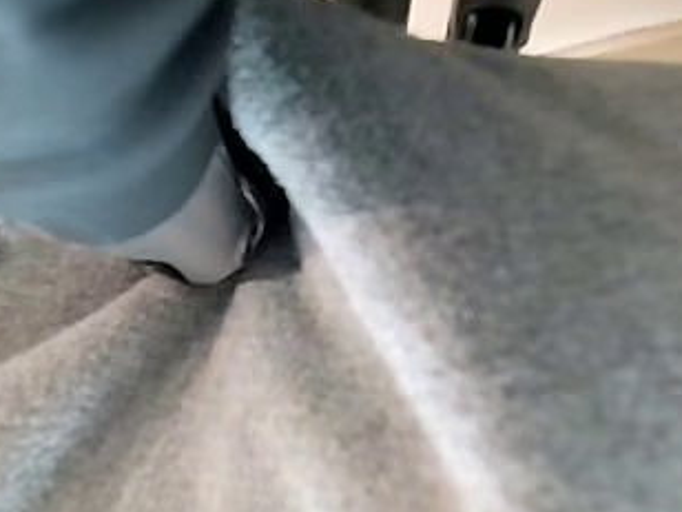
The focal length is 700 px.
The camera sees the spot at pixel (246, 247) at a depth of 8.7 cm.
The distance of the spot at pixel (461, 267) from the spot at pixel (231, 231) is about 2.7 cm.
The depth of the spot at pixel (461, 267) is 6.6 cm.
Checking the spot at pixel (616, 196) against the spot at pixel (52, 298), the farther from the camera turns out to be the spot at pixel (52, 298).
